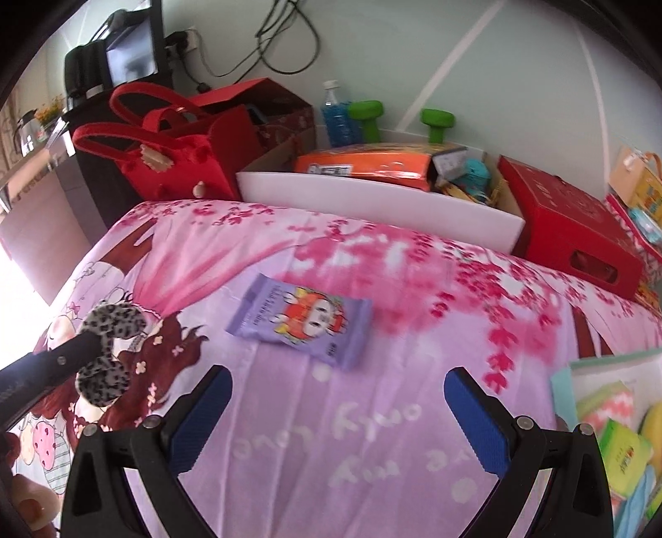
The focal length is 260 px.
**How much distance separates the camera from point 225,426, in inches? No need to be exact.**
approximately 5 in

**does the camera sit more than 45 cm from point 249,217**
nope

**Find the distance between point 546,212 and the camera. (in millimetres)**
approximately 270 mm

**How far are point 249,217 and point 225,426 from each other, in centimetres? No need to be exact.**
approximately 25 cm

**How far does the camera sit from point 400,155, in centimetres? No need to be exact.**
approximately 29 cm

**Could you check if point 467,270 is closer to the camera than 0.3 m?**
yep

